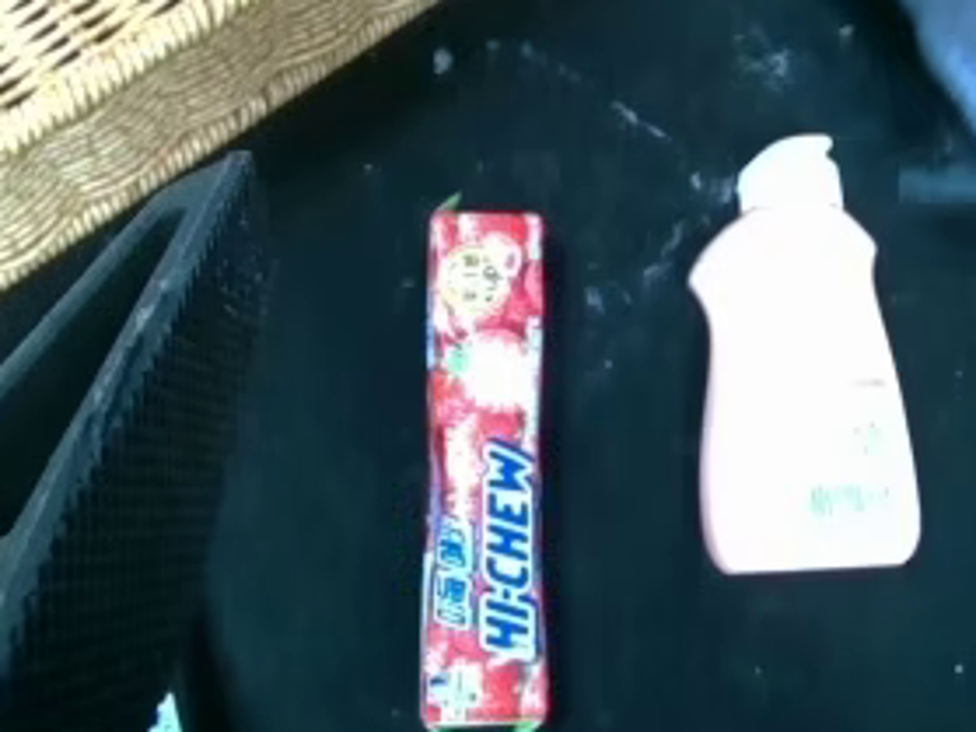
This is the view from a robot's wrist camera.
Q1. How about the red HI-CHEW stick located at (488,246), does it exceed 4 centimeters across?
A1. no

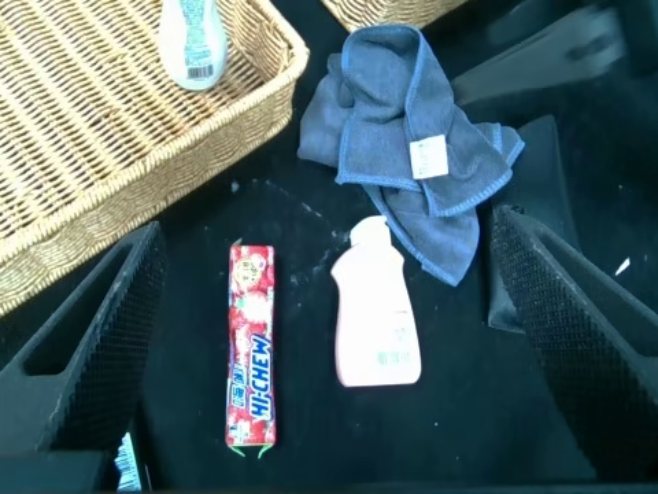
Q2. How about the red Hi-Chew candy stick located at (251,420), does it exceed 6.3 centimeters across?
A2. no

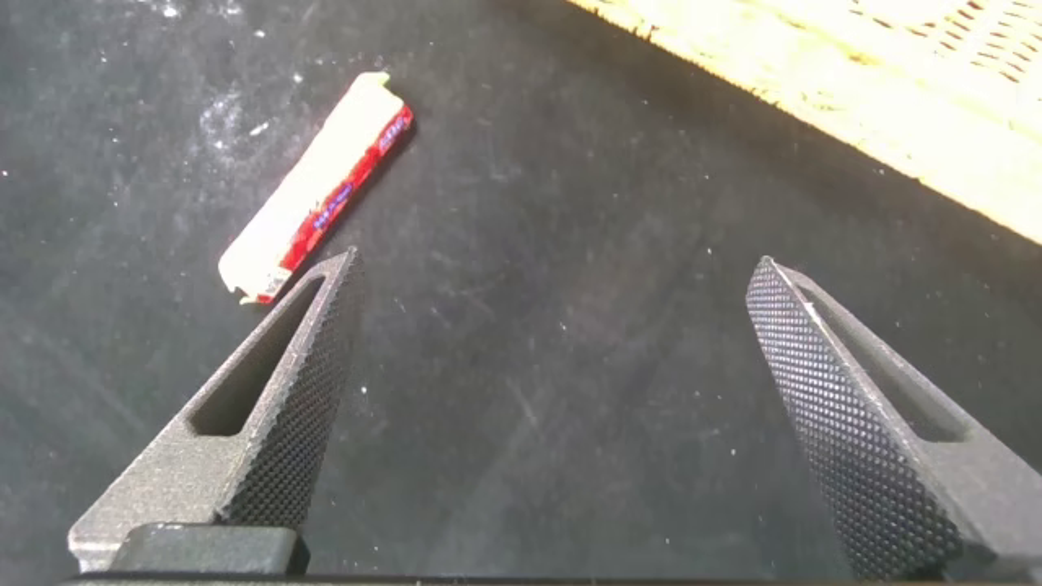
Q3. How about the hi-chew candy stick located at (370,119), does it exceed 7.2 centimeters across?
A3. no

